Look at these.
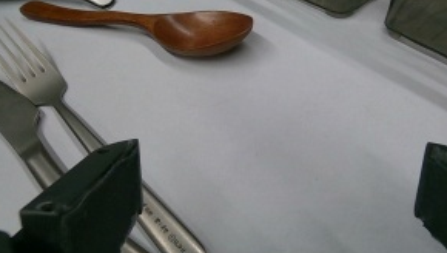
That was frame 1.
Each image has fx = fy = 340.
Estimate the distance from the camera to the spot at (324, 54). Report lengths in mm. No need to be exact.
190 mm
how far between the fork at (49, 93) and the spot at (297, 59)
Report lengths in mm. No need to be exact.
142 mm
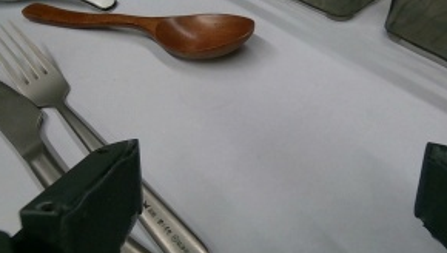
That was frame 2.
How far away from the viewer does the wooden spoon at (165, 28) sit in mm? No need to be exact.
210 mm
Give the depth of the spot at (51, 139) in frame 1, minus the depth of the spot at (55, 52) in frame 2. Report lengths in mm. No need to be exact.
-54 mm
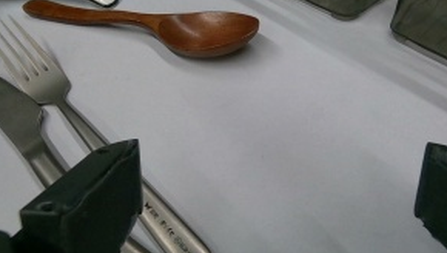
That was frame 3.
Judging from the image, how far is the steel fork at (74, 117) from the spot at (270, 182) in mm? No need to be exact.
109 mm
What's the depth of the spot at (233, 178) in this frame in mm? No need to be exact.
146 mm
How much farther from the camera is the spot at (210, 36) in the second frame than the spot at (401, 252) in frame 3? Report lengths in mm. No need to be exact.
80 mm
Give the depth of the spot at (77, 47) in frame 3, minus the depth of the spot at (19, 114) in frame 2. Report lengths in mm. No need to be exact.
37 mm
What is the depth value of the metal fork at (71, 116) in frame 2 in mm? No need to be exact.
185 mm
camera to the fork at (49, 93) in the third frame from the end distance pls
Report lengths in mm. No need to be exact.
196 mm
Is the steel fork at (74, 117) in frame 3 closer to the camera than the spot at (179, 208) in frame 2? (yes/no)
No
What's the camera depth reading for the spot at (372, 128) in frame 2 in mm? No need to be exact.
155 mm
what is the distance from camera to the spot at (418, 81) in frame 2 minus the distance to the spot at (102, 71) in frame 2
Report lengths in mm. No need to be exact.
-39 mm
